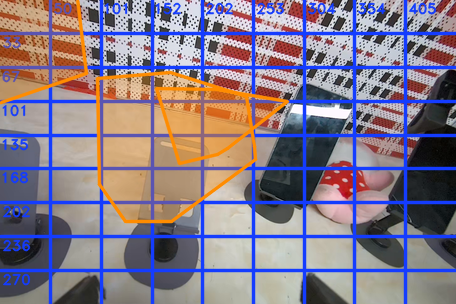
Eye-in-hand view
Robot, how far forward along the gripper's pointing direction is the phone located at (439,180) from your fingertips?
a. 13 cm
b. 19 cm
b.

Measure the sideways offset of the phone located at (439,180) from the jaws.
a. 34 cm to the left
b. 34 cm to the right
b.

